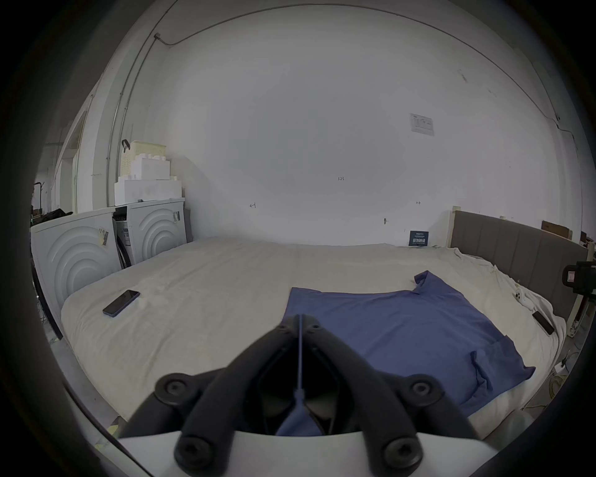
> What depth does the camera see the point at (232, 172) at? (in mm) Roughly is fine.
About 1250 mm
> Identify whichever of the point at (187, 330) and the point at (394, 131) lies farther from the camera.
The point at (394, 131)
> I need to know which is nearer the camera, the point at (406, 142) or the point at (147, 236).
The point at (147, 236)
